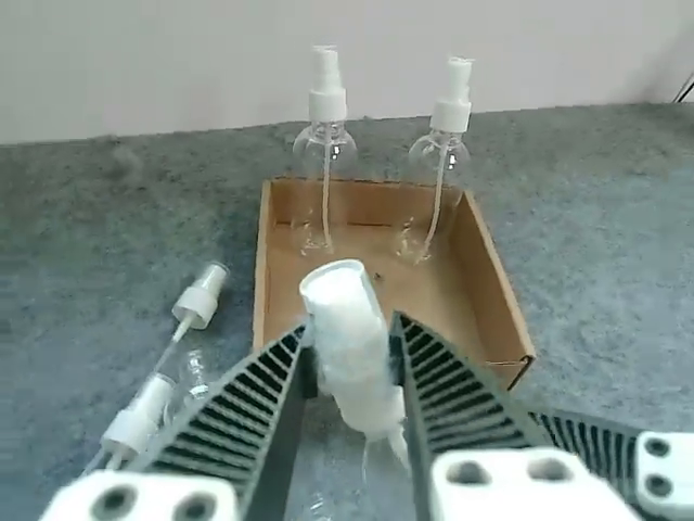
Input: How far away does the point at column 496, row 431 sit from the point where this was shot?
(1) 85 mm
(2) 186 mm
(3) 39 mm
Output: (1)
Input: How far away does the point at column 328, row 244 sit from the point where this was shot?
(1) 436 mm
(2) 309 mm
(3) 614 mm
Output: (1)
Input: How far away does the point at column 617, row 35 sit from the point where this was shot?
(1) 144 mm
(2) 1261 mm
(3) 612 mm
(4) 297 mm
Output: (3)
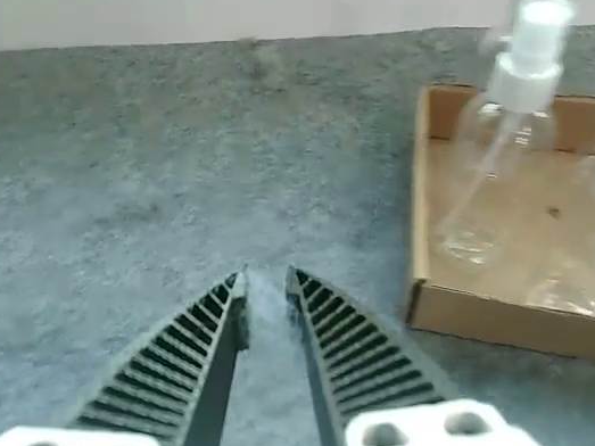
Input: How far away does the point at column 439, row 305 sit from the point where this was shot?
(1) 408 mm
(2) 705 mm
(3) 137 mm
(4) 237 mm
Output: (4)
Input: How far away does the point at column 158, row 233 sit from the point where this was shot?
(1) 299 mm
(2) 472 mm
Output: (1)
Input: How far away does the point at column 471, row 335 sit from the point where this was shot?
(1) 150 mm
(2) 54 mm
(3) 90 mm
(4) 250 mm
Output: (4)
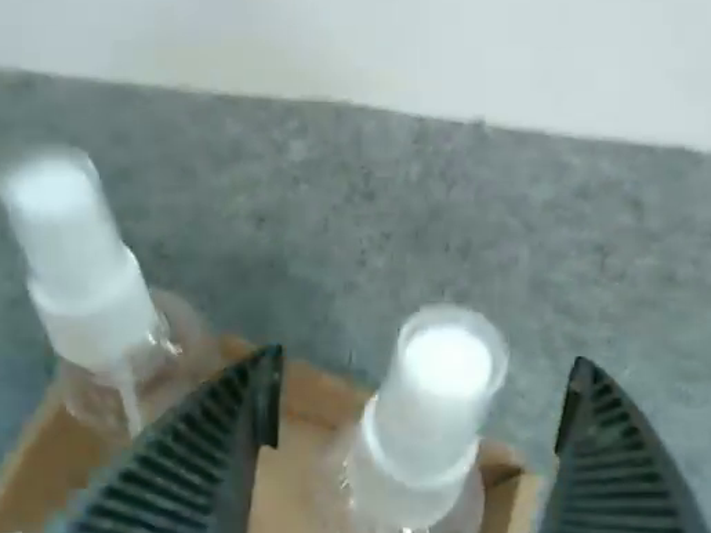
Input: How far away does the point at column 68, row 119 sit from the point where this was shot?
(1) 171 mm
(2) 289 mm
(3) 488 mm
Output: (2)
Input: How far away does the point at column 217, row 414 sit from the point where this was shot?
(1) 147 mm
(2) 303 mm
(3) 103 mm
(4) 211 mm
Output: (3)
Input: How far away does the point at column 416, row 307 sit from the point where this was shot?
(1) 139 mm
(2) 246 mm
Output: (2)
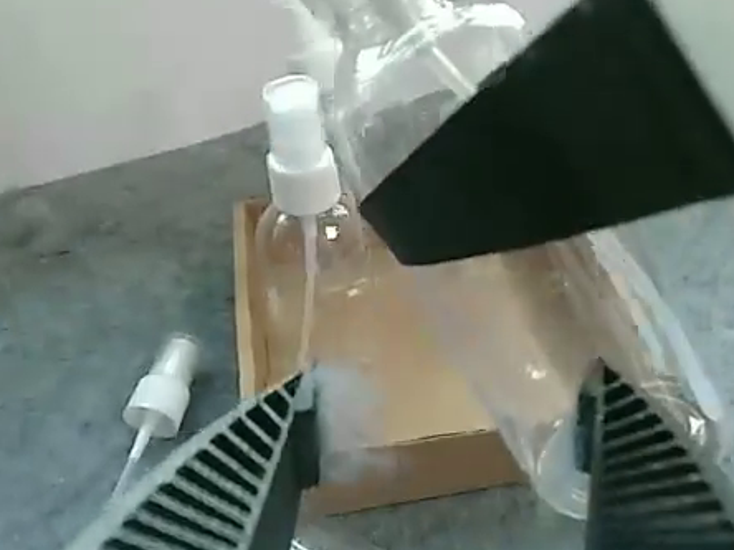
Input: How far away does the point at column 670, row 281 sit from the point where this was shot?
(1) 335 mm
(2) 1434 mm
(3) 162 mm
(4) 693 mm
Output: (1)
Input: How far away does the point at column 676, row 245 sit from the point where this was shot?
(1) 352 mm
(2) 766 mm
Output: (1)
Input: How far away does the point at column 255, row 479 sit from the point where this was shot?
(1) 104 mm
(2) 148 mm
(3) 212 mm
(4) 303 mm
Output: (1)
